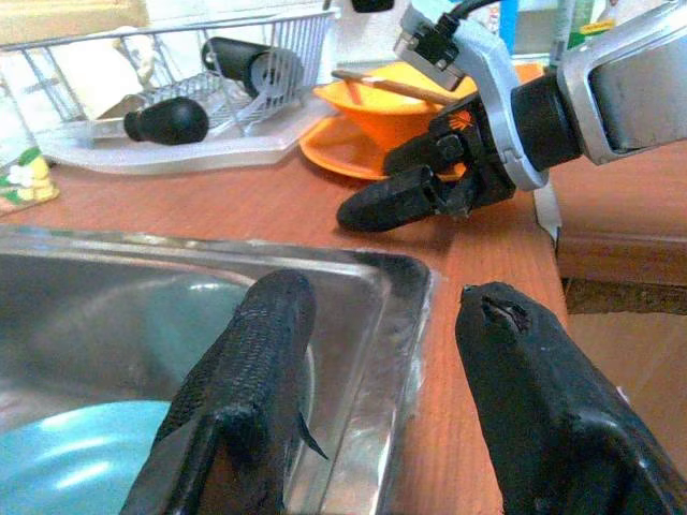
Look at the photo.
Operator: please estimate depth for the spot at 625,149
(A) 13.8 cm
(B) 9.4 cm
(C) 6.5 cm
(D) 20.1 cm
Robot: (D) 20.1 cm
Operator: What is the depth value of the spot at 471,321?
(A) 2.0 cm
(B) 9.3 cm
(C) 3.3 cm
(D) 5.5 cm
Robot: (B) 9.3 cm
Operator: From where this photo was taken, how far away is the spot at 455,209?
(A) 23.3 cm
(B) 6.0 cm
(C) 11.8 cm
Robot: (A) 23.3 cm
Operator: So how far away from us is the spot at 630,190 in this picture?
(A) 18.8 cm
(B) 31.5 cm
Robot: (B) 31.5 cm
Operator: Pick the nearer of the spot at 479,264 and the spot at 350,233.
(A) the spot at 350,233
(B) the spot at 479,264
Robot: (B) the spot at 479,264
Operator: What's the depth to the spot at 409,278?
(A) 37.3 cm
(B) 23.0 cm
(C) 14.2 cm
(D) 60.3 cm
Robot: (B) 23.0 cm
Operator: how far is the spot at 625,149 from the spot at 455,209 in real life
(A) 5.2 cm
(B) 20.4 cm
(C) 12.9 cm
(D) 8.2 cm
Robot: (D) 8.2 cm
